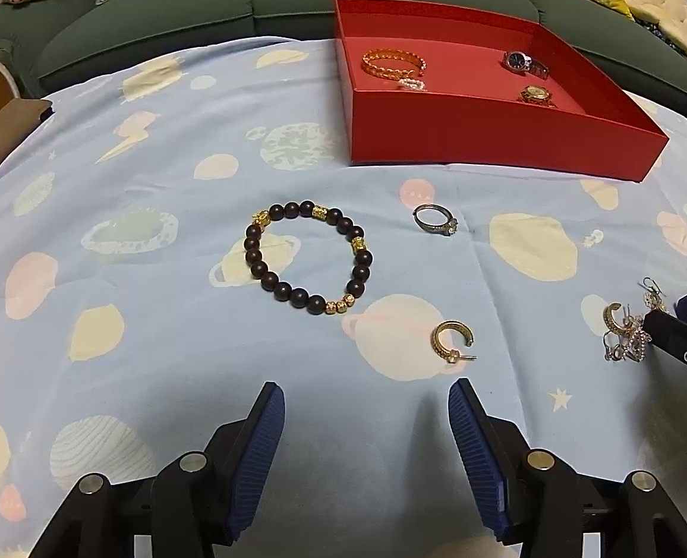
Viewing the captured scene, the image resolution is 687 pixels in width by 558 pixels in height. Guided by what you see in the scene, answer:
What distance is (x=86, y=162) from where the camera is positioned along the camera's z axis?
228 millimetres

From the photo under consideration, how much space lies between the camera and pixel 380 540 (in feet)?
0.35

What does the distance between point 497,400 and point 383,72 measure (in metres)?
0.27

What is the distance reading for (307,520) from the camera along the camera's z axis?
110 mm

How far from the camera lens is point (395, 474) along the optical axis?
120mm

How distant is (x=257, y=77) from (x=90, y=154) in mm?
155

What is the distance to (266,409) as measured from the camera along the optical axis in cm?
10.3

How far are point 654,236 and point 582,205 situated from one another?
64 millimetres

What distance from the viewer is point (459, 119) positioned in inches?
7.25

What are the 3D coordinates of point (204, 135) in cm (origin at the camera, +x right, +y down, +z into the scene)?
(-9.8, -10.1, 23.2)

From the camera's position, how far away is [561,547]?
0.143 ft

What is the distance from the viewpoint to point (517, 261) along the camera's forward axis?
173 millimetres

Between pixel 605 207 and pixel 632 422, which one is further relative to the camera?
pixel 605 207

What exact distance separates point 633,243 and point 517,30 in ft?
0.99

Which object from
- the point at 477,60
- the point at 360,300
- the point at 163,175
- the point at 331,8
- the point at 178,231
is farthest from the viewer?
the point at 331,8

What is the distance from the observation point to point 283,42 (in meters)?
0.34

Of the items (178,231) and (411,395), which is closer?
(411,395)

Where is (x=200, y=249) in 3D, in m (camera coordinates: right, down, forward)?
(-0.072, -0.016, 0.177)

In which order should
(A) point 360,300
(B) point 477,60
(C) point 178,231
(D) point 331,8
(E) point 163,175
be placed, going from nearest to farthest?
(A) point 360,300
(C) point 178,231
(E) point 163,175
(B) point 477,60
(D) point 331,8

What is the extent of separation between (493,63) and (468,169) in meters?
0.21

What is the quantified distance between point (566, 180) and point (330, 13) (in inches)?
29.27

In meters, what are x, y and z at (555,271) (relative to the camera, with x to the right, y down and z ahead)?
(0.110, -0.005, 0.169)

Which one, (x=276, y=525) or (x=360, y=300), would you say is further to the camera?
(x=360, y=300)
